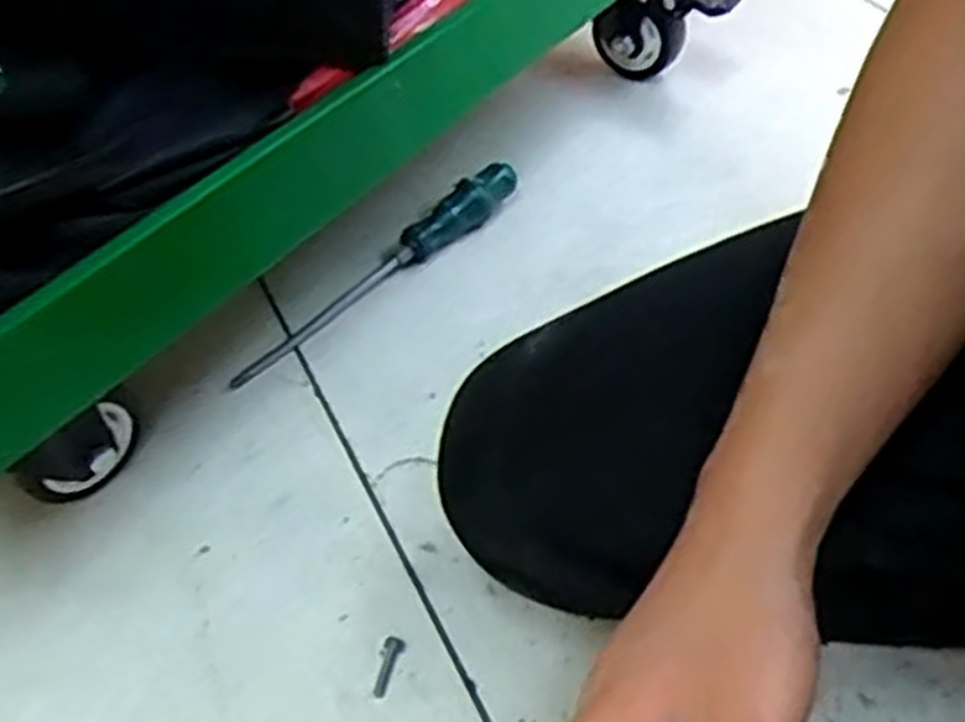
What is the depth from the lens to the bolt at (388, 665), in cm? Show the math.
Edges: (397, 636), (372, 695)
True size across the view ≈ 3.1 cm
Size in the image = √((397 − 372)² + (695 − 636)²) = 64 px
Focal length ≈ 980 px
Depth = focal length × true size ÷ size in the image = 980 × 3.1 ÷ 64 = 47.5 cm
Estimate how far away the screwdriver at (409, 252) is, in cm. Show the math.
Edges: (234, 389), (496, 163)
True size across the view ≈ 23.0 cm
Size in the image = √((496 − 234)² + (389 − 163)²) = 346 px
Depth = focal length × true size ÷ size in the image = 980 × 23.0 ÷ 346 = 65.1 cm
